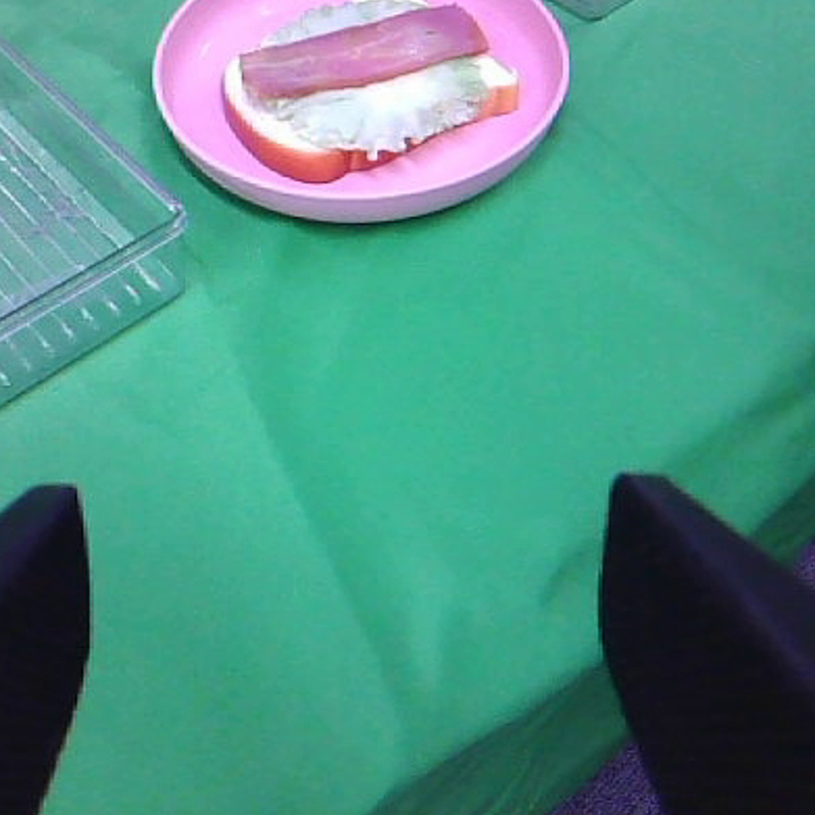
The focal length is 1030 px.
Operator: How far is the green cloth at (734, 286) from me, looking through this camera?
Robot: 46.0 cm
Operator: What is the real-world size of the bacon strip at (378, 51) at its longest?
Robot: 12.8 cm
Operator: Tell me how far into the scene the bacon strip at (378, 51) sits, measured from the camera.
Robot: 52.1 cm
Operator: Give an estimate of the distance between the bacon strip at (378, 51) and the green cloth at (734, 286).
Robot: 20.6 cm
